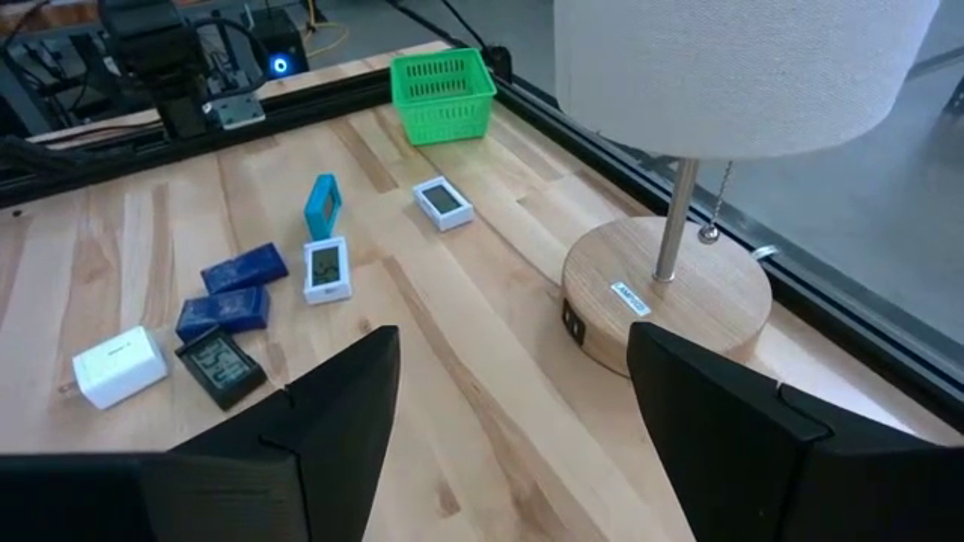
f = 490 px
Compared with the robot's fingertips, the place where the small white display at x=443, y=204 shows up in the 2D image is higher.
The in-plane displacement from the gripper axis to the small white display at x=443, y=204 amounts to 4.4 cm to the left and 4.9 cm down.
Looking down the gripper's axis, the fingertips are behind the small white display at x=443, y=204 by 35.3 cm.
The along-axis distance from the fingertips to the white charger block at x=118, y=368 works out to 18.2 cm.
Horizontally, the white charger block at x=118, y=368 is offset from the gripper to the left.
